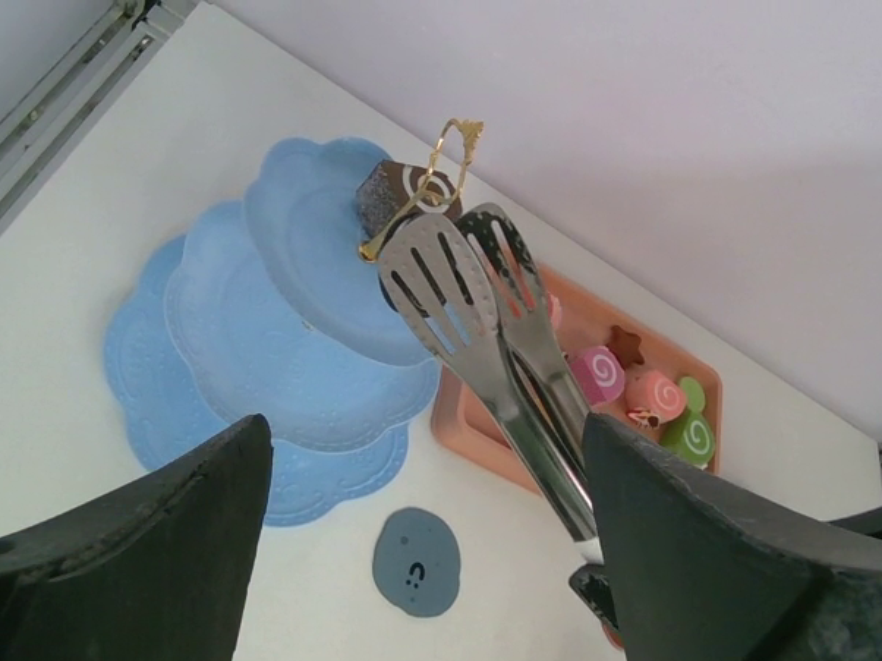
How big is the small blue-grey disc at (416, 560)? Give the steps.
Physical size ≈ 8.7 cm
Edge pixels: (416, 509), (416, 616)
Size in the image = 616 - 509 = 107 px
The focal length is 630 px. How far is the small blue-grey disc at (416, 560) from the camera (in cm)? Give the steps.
Distance from the camera = focal length · physical size / size in the image = 630 · 8.7 / 107 = 51.2 cm
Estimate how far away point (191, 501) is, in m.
0.10
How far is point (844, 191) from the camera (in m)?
0.63
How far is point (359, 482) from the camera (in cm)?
52.5
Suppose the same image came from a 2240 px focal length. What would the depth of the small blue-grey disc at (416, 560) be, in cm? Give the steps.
Distance from the camera = focal length · physical size / size in the image = 2240 · 8.7 / 107 = 182.1 cm
